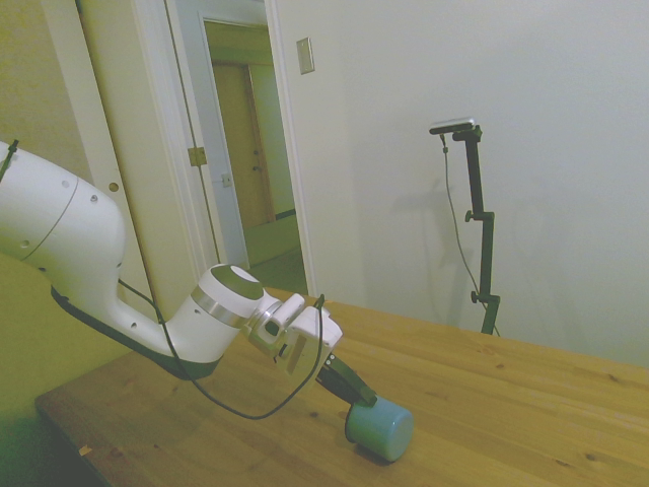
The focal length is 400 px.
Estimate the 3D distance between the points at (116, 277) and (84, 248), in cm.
6.1
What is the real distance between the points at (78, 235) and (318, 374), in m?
0.41
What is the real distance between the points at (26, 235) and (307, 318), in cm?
36.1
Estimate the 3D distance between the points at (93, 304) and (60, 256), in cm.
7.9
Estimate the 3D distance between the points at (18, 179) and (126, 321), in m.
0.21
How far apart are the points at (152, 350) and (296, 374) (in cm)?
25.3
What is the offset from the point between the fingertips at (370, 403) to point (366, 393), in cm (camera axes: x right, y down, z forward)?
-0.8, -2.2, -1.4
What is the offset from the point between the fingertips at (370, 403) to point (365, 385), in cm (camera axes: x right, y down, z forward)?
-0.9, -3.2, -0.8
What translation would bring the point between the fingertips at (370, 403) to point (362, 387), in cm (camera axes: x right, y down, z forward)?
-1.4, -3.0, -1.1
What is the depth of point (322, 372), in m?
0.67
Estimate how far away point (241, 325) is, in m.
0.60
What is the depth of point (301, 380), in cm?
69.6
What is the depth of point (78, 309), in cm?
47.2
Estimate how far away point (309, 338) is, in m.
0.60
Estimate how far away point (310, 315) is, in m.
0.61
